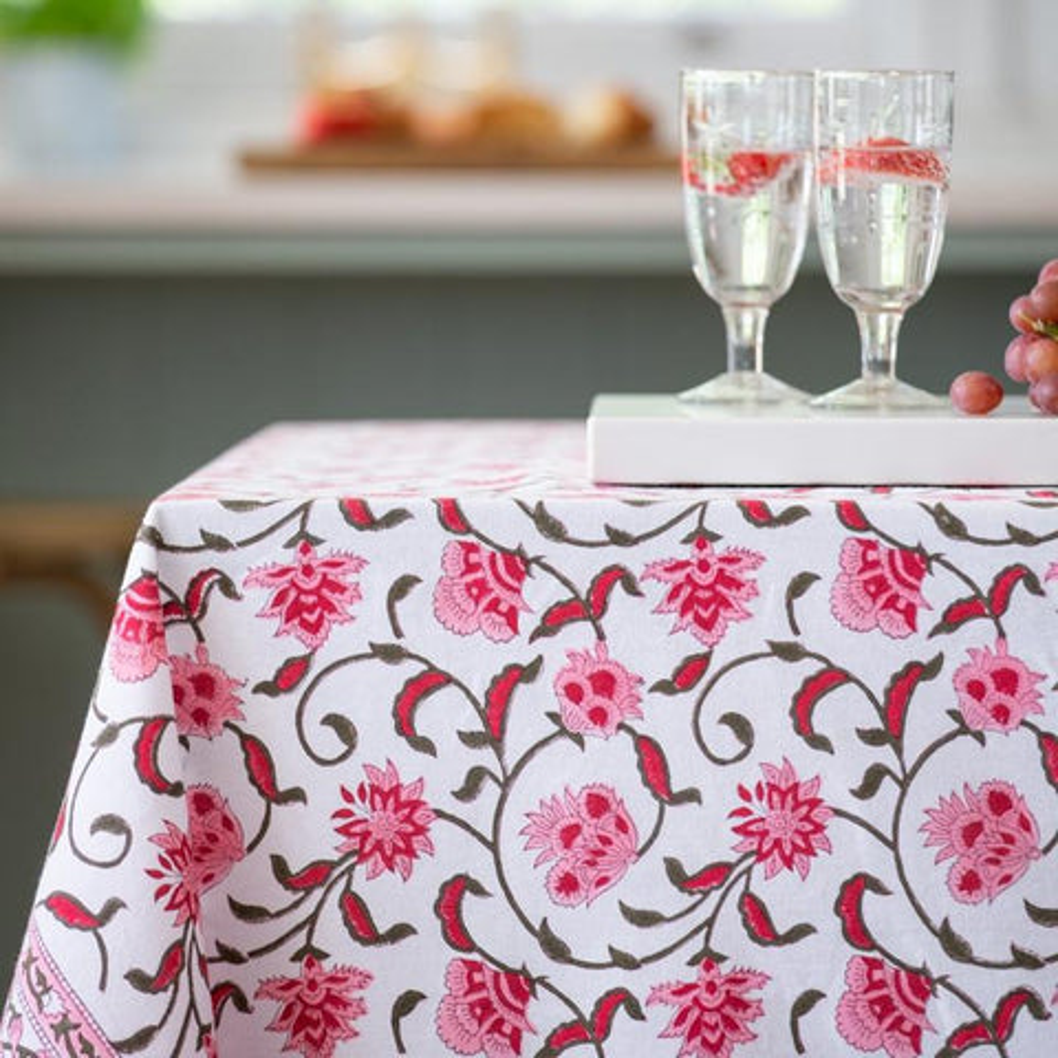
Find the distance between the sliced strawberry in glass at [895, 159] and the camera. around 5.0 feet
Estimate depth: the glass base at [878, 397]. around 5.1 feet
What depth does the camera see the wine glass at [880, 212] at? around 5.0 feet
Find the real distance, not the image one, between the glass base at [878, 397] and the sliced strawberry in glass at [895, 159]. around 0.4 feet
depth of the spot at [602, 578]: around 4.7 feet
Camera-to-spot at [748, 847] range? around 4.7 feet
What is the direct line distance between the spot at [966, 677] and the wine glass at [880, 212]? around 0.8 feet
